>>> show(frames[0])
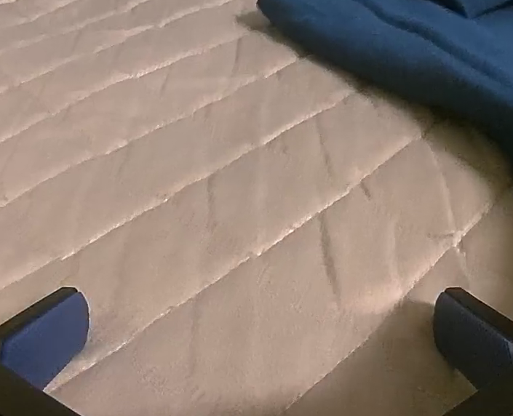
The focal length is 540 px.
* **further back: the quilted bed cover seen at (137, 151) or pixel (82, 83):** pixel (82, 83)
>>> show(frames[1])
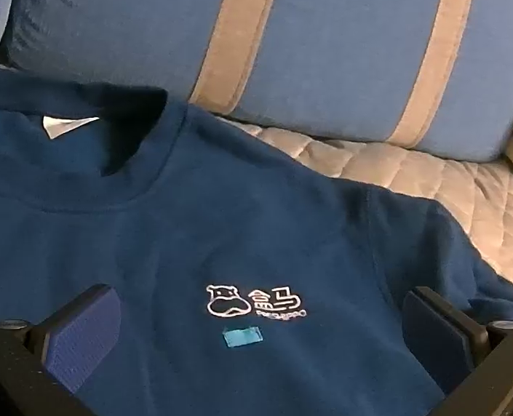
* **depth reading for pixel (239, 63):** 43 centimetres
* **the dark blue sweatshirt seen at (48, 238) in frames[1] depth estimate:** 28 centimetres
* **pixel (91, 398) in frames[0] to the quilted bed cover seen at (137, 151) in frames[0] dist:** 11 centimetres
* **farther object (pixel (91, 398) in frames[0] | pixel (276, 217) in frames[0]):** pixel (276, 217) in frames[0]
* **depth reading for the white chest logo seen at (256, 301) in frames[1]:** 30 centimetres
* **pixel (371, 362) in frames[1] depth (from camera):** 29 centimetres
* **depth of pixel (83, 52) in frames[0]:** 28 centimetres
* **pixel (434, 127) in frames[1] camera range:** 54 centimetres
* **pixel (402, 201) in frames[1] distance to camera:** 41 centimetres
